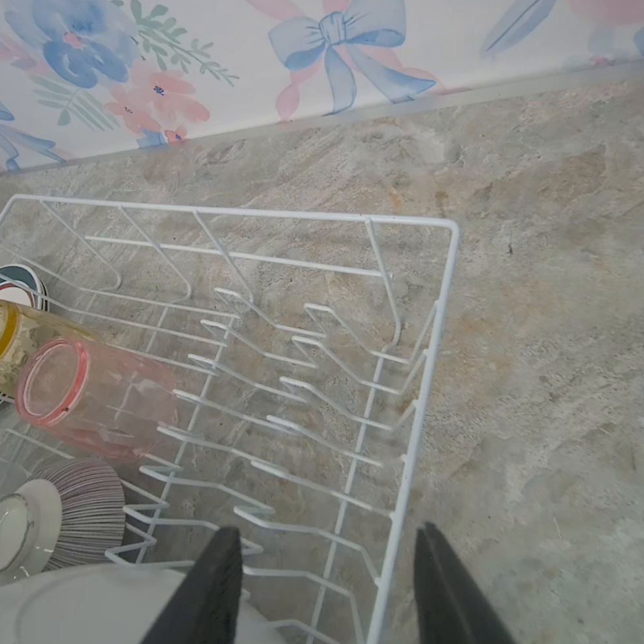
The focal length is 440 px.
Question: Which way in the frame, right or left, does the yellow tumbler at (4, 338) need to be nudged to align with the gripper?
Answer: Right.

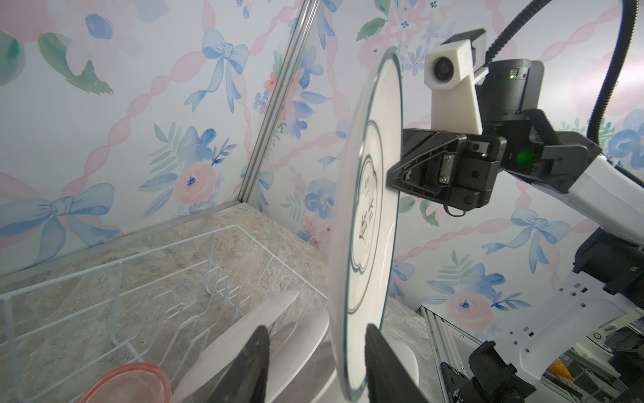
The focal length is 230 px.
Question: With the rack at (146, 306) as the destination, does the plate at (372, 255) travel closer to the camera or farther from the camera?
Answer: Farther.

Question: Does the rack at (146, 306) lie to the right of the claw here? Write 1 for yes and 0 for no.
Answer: 0

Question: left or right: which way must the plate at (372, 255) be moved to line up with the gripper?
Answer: Left.

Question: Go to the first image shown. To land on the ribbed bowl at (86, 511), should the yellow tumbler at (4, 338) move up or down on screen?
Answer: Down.

